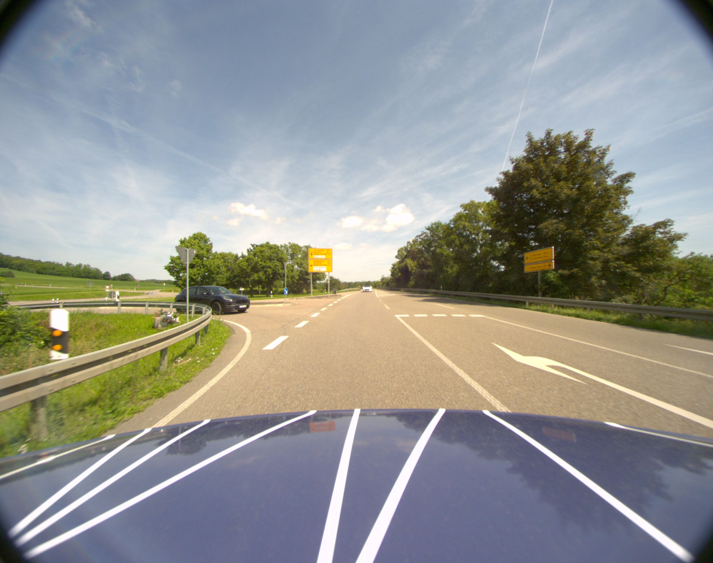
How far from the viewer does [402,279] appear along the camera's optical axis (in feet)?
220

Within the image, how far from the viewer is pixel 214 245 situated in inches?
2056

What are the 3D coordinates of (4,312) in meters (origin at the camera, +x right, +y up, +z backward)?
(-10.37, -0.84, -7.35)

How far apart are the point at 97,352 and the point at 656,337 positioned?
52.6ft

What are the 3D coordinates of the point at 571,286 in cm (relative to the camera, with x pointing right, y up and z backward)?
(1235, -15, -1449)

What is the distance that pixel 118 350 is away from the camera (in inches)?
301

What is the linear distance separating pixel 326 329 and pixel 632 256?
16.8 metres

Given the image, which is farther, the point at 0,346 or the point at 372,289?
the point at 372,289

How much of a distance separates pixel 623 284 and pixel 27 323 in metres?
27.3

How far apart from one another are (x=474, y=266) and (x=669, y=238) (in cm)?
1389

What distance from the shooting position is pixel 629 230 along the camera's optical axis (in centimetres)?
1435

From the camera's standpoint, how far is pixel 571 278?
48.7ft

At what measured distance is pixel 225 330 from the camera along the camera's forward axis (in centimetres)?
970

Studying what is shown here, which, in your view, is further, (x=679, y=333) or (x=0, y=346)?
(x=679, y=333)

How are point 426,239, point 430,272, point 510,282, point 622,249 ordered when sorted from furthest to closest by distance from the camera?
point 430,272 > point 426,239 > point 510,282 > point 622,249

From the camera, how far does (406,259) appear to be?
62.7 meters

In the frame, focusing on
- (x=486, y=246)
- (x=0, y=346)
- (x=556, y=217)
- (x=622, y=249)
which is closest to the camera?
(x=0, y=346)

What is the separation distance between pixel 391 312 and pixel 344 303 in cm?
758

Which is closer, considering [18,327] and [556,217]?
[18,327]

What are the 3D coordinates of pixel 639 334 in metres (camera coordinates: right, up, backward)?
(8.87, -1.59, -7.88)

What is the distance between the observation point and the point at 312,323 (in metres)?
10.6

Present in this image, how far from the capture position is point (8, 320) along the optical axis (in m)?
7.32

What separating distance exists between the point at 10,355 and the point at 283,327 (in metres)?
6.72
